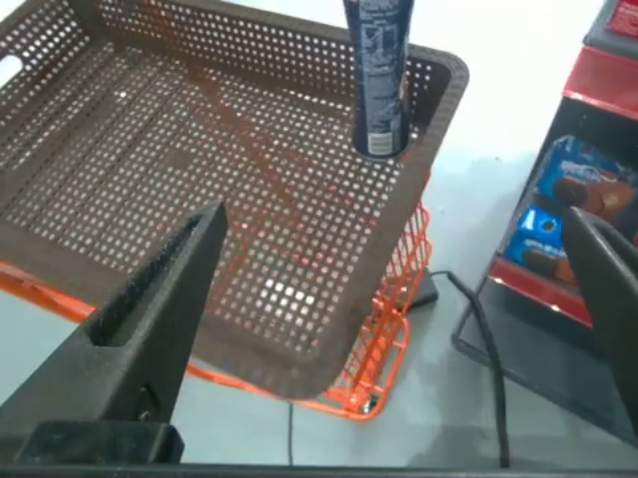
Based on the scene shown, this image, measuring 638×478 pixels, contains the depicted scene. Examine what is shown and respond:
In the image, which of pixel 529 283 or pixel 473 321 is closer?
pixel 529 283

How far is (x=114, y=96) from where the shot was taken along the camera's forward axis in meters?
0.559

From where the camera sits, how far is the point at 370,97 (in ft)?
1.261

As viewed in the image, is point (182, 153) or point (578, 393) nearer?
point (182, 153)

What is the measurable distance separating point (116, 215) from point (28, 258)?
0.121 m

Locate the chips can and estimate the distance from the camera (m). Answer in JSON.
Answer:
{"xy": [379, 73], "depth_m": 0.358}

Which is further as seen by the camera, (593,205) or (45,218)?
(593,205)

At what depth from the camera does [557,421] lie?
35.56 inches

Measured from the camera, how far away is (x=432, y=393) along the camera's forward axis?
0.973 meters

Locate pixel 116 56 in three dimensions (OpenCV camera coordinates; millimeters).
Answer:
(-264, -240, 595)

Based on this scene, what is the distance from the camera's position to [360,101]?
1.298ft

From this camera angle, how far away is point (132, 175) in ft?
1.645

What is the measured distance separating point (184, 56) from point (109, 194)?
0.207 meters

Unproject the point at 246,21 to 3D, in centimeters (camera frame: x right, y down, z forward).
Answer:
(-7.9, -24.1, 49.1)

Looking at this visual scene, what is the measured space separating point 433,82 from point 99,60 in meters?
0.439

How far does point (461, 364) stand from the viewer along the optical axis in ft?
3.252

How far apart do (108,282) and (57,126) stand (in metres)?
0.298

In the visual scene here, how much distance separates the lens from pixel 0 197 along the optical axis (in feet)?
1.660
